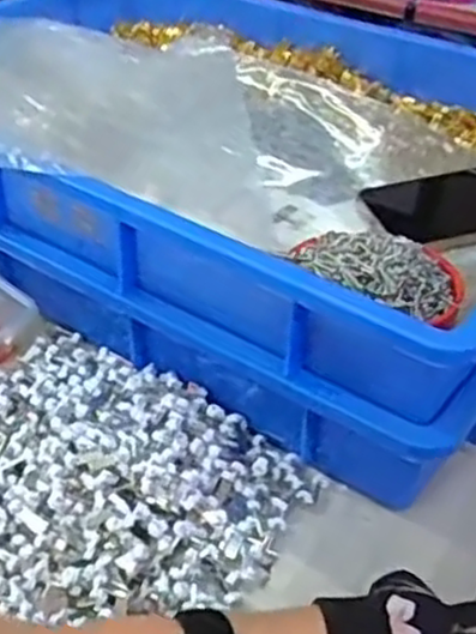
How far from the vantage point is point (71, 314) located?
1.999 feet

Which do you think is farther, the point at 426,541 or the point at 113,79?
the point at 113,79

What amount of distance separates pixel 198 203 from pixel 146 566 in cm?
24.2

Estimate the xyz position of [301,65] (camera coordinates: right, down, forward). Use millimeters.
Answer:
(54, -218, 739)

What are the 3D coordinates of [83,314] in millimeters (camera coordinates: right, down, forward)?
(-111, -2, 604)

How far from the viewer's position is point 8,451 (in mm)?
500

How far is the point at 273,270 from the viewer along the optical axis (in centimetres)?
44.1

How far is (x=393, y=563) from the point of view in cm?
47.9

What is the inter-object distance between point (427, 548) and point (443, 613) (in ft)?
0.372

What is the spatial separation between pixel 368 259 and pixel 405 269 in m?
0.021

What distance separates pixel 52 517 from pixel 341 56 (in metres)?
0.473

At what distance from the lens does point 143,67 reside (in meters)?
0.680

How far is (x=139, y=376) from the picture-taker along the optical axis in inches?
21.40

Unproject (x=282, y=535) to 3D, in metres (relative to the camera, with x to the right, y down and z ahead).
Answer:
(0.024, 0.121, 0.480)

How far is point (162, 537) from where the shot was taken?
1.499ft

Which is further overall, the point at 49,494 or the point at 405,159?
the point at 405,159

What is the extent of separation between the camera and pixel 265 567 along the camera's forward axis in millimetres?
467

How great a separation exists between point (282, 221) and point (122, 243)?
0.137 meters

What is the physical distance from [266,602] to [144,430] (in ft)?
0.385

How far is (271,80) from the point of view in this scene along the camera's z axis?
723 mm
